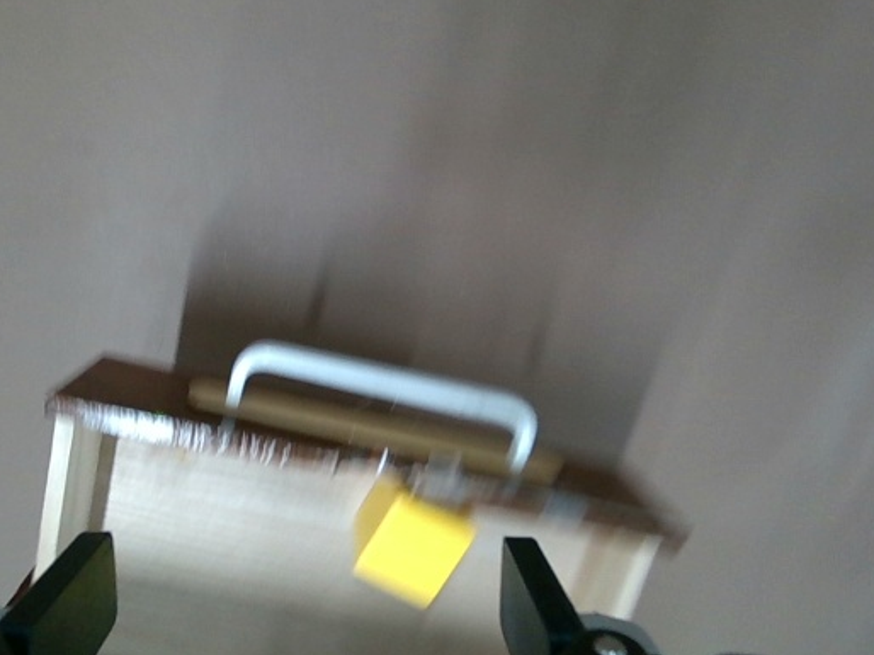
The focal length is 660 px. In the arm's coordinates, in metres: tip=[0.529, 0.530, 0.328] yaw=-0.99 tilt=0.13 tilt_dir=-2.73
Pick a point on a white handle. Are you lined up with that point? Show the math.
White handle: pixel (465, 400)
Spot straight below the gripper: (348, 284)
Gap right in the picture ≈ 0.069 m
Gap up in the picture ≈ -0.044 m
Picture right, in the arm's axes = (cos(yaw), sin(yaw)) = (cos(-0.99), sin(-0.99)) = (0.549, -0.836)
Picture up, in the arm's axes = (-sin(yaw), cos(yaw)) = (0.836, 0.549)
Move = gap right × picture right + gap up × picture up = 0.069 × (0.549, -0.836) + (-0.044) × (0.836, 0.549) = (0.001, -0.082) m
New position = tip + move = (0.529, 0.530) + (0.001, -0.082) = (0.530, 0.448) m
Distance to move = √(0.001² + (-0.082)²) = 0.082 m
Lined up (within 0.02 m)? 0.082 ≥ 0.02, so no
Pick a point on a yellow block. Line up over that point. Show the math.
Yellow block: pixel (412, 541)
Spot straight below the gripper: (348, 284)
Gap right in the picture ≈ 0.037 m
Gap up in the picture ≈ -0.113 m
Picture right, in the arm's axes = (cos(yaw), sin(yaw)) = (cos(-0.99), sin(-0.99)) = (0.549, -0.836)
Picture up, in the arm's axes = (-sin(yaw), cos(yaw)) = (0.836, 0.549)
Move = gap right × picture right + gap up × picture up = 0.037 × (0.549, -0.836) + (-0.113) × (0.836, 0.549) = (-0.074, -0.093) m
New position = tip + move = (0.529, 0.530) + (-0.074, -0.093) = (0.455, 0.437) m
Distance to move = √((-0.074)² + (-0.093)²) = 0.119 m
Lined up to begin with (within 0.02 m)? 0.119 ≥ 0.02, so no
